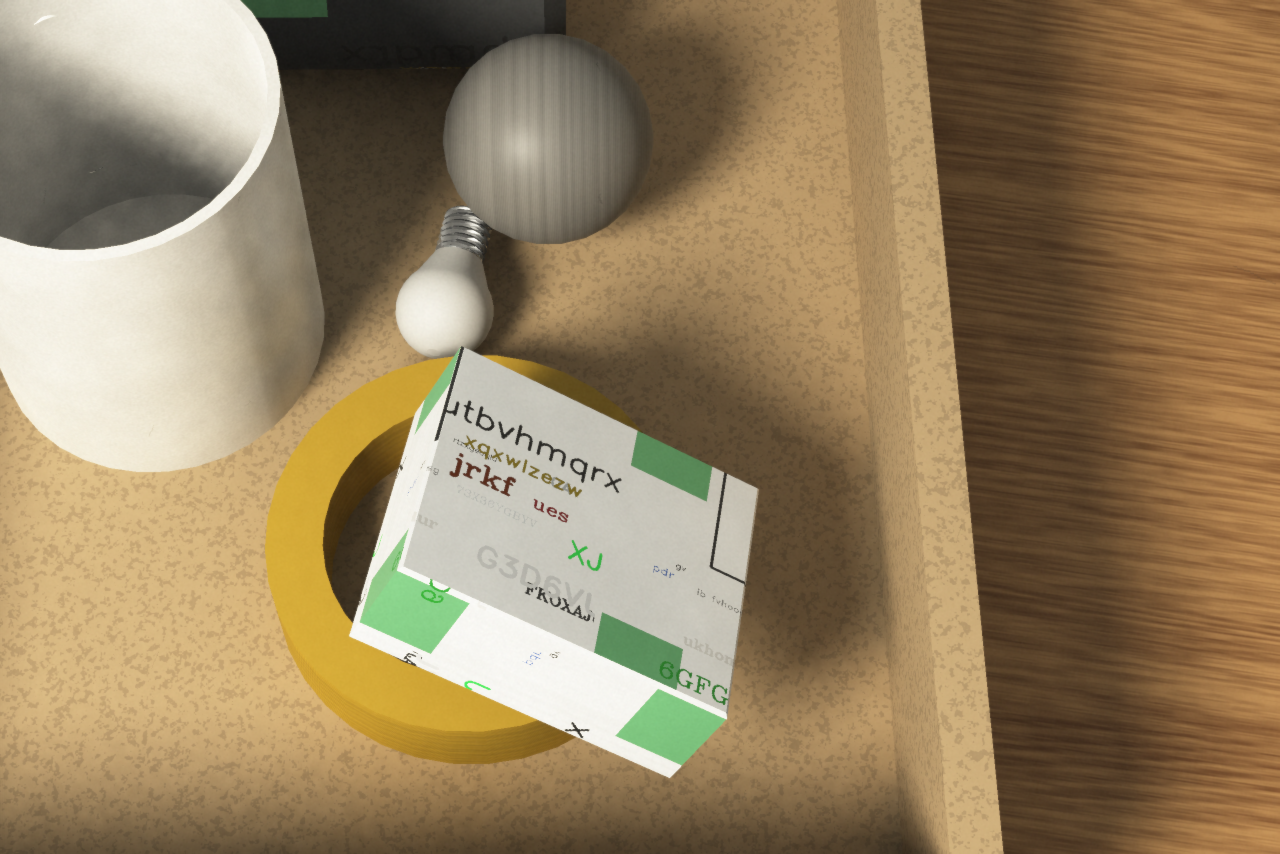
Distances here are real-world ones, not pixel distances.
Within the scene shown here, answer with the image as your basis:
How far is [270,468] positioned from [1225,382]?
10.38 inches

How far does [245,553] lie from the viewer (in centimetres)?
62.1

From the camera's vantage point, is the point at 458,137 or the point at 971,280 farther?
the point at 971,280

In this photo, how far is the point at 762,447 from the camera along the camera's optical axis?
0.639 meters

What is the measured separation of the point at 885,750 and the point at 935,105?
0.665 ft

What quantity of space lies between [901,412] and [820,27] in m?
0.170

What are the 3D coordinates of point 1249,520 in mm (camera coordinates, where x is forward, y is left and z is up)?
(635, -164, -25)

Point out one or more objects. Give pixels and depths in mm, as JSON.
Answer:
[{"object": "bulb", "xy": [449, 291], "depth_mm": 628}]

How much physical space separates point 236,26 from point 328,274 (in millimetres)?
103

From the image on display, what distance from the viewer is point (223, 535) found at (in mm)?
623

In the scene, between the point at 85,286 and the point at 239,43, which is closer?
the point at 85,286

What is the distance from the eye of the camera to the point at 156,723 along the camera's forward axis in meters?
0.599

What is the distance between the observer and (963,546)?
21.54 inches

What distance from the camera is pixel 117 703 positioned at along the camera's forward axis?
23.66 inches

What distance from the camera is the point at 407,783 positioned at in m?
0.593

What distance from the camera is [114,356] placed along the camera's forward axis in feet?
1.886

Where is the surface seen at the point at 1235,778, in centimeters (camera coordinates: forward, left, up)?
(60.1, -15.2, -9.0)
